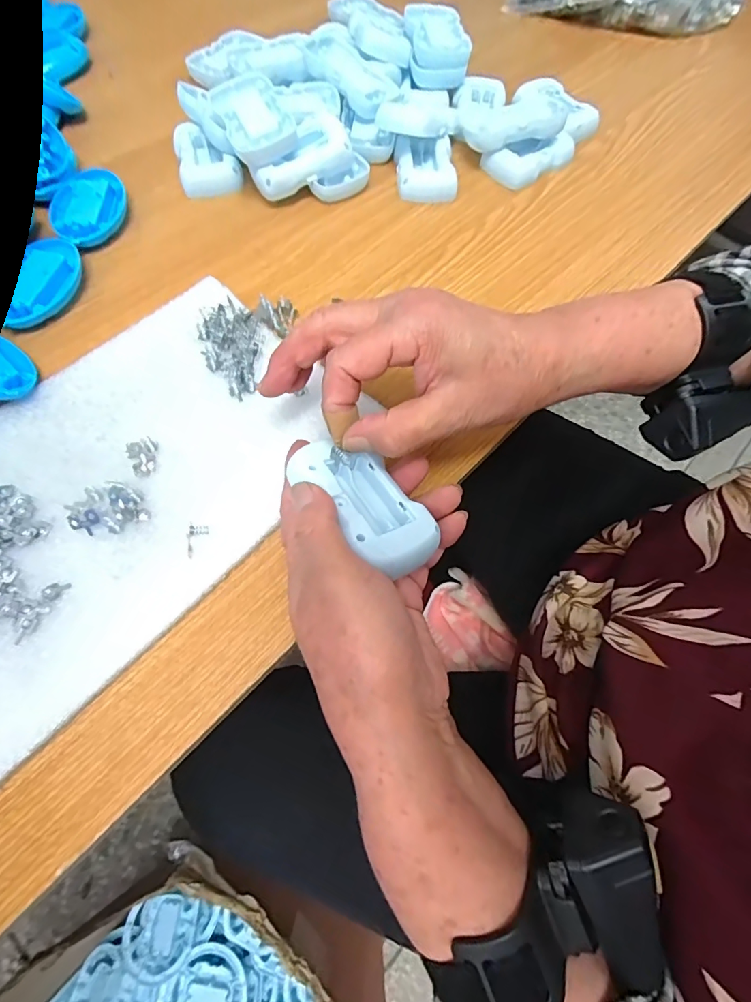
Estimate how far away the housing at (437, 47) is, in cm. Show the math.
Edge pixels: (437, 4), (437, 90)
True span ≈ 8.7 cm
Span in the image = 90 − 4 = 86 px
Focal length ≈ 450 px
Distance = focal length × true span ÷ span in the image = 450 × 8.7 ÷ 86 = 45.5 cm
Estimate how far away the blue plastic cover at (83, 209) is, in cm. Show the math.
Edge pixels: (87, 168), (87, 251)
True span ≈ 6.8 cm
Span in the image = 251 − 168 = 83 px
Distance = focal length × true span ÷ span in the image = 450 × 6.8 ÷ 83 = 36.9 cm
